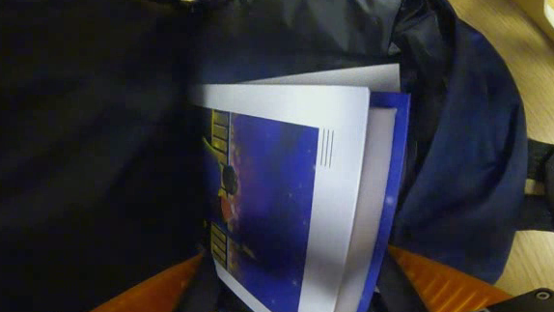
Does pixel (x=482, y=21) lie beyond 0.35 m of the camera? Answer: No
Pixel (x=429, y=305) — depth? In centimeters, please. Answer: Its depth is about 8.6 cm.
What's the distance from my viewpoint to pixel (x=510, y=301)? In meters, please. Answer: Looks like 0.068 m.
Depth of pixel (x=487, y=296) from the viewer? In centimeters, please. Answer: It's 7.9 cm away.
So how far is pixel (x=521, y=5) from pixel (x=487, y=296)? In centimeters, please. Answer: Roughly 20.3 cm.
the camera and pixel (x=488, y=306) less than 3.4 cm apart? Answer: No
